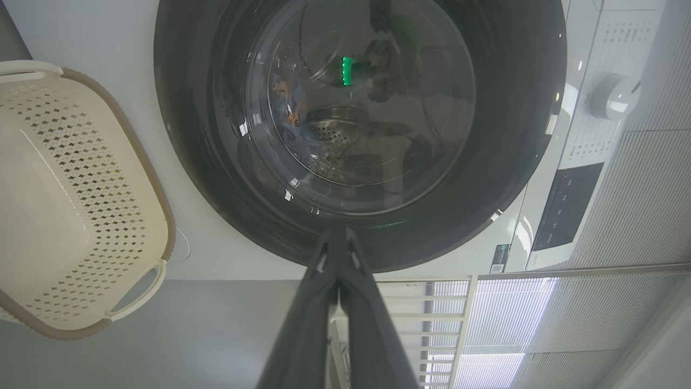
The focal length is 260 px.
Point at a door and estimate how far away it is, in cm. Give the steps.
Position in the image: (205, 135)
Edges: (168, 136), (544, 136)
Size in the image = 544 - 168 = 376 px
Real size ≈ 44.8 cm
Distance from the camera = focal length × real size / size in the image = 260 × 44.8 / 376 = 31.0 cm
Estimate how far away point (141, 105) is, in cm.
34.7
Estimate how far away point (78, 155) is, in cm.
36.4
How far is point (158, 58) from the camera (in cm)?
28.6
